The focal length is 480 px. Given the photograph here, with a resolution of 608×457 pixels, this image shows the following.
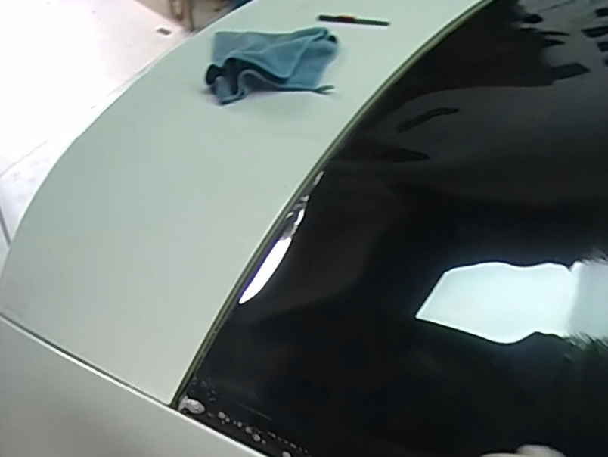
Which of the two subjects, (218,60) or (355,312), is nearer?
(218,60)

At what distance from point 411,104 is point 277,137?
0.289 metres

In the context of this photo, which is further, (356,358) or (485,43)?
(356,358)

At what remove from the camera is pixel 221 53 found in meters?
0.720

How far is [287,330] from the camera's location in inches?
48.18

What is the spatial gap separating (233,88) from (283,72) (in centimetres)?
8.4

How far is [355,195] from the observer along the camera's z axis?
1.017 metres

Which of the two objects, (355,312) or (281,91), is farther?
(355,312)

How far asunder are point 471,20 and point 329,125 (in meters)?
0.363

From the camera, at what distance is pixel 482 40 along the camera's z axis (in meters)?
0.935

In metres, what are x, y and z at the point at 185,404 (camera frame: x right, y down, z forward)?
(-0.102, 0.152, 0.414)

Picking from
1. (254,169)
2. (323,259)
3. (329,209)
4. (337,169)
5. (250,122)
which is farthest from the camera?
(323,259)

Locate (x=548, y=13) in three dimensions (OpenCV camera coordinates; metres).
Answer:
(0.526, -0.461, 1.031)

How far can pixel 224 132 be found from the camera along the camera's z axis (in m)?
0.740

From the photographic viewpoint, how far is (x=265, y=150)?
77.0cm

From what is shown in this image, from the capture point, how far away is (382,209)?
3.547 ft

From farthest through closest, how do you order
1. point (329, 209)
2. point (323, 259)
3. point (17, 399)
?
point (323, 259) → point (329, 209) → point (17, 399)

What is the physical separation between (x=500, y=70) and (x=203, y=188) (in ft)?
2.293

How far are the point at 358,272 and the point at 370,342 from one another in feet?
0.628

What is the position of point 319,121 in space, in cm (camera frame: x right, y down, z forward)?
(2.4, -16.8, 75.1)

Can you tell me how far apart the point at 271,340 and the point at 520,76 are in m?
0.854

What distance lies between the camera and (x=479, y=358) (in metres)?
1.200

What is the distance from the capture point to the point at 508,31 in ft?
3.244
